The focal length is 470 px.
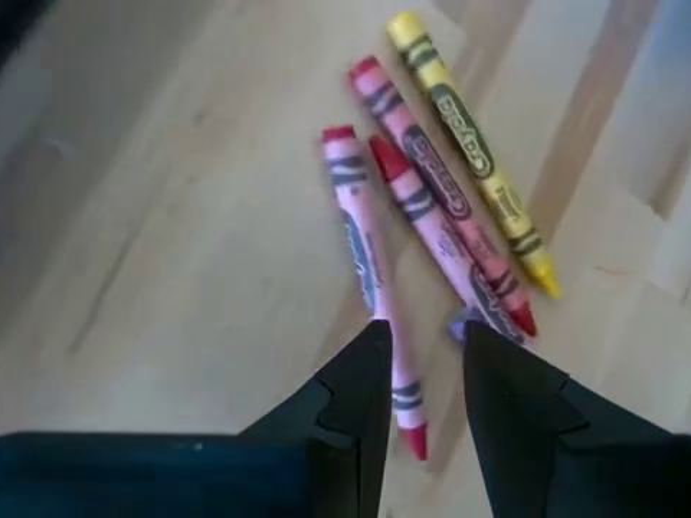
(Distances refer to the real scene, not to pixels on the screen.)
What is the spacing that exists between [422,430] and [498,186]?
0.234 ft

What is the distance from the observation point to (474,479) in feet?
0.452

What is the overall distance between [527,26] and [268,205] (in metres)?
0.096

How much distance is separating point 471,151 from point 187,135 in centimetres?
7.2

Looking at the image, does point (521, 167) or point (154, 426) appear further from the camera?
point (521, 167)

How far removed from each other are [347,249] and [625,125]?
10.8 centimetres

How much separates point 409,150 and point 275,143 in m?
0.034

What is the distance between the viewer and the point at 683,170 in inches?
6.29

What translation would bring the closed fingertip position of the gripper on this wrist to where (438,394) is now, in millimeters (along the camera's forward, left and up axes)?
(25, -7, -19)

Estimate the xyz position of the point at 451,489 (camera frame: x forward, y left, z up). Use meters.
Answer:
(0.135, -0.032, -0.069)

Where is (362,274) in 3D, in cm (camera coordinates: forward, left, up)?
(12.1, -0.5, -0.4)

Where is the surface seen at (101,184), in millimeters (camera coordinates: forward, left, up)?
(105, 52, 16)

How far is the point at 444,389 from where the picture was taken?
0.437 feet

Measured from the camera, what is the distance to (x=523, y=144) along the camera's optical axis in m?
0.138

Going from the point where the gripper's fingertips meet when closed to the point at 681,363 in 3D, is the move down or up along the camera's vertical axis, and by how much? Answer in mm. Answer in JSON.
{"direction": "down", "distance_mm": 20}

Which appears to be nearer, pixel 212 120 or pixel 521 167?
pixel 212 120

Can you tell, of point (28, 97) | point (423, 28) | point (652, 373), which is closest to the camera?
point (28, 97)

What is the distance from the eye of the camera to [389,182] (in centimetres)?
12.1

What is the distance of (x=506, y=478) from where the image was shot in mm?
73

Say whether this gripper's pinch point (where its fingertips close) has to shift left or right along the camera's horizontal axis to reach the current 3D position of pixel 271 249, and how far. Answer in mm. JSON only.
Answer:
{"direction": "left", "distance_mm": 38}

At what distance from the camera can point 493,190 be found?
0.129m

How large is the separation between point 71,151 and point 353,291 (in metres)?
0.070

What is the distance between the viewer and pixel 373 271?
0.120 m

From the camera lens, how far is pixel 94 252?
10.6 centimetres

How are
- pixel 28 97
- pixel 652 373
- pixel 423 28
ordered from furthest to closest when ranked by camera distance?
pixel 652 373 > pixel 423 28 > pixel 28 97

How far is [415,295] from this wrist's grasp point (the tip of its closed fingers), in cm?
2.3

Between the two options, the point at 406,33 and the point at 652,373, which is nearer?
the point at 406,33
